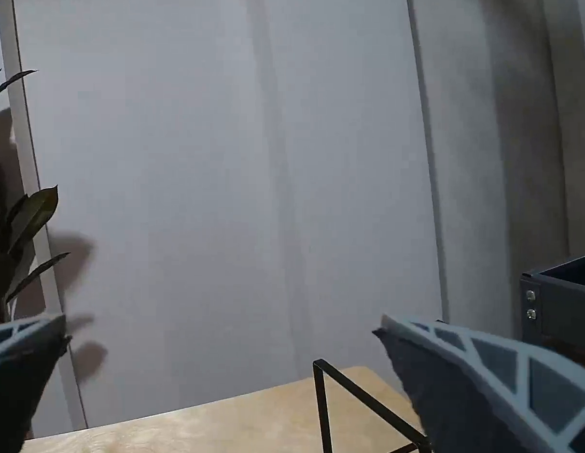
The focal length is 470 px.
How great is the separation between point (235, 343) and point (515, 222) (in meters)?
1.253

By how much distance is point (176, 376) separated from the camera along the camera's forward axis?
1.658 metres

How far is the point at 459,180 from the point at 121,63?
1353mm

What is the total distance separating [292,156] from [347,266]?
1.351 ft

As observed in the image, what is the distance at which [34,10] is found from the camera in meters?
1.353

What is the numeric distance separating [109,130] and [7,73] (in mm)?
362

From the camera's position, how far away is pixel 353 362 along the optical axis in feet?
5.395

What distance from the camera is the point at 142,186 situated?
153.5 centimetres

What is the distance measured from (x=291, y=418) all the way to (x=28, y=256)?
1079mm

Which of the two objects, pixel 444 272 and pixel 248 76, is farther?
pixel 444 272

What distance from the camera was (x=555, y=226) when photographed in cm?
206.6

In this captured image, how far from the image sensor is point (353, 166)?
5.086 feet

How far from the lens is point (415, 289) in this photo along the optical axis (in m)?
1.676

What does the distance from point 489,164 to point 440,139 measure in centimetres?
25.0

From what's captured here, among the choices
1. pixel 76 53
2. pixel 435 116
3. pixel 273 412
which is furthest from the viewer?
pixel 435 116

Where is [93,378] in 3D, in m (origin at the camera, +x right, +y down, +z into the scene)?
(-0.686, 0.543, 1.578)

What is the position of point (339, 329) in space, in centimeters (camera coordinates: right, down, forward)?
(16.2, 34.7, 161.2)

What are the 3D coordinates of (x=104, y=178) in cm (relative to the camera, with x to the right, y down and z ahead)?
(-61.9, -15.5, 149.6)

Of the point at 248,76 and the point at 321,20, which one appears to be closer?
the point at 321,20

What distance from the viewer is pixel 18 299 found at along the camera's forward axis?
1.297 m

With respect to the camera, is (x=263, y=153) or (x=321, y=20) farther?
(x=263, y=153)

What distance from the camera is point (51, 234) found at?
1.472 m

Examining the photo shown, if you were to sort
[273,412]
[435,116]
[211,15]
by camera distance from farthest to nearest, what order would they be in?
[435,116] > [211,15] > [273,412]
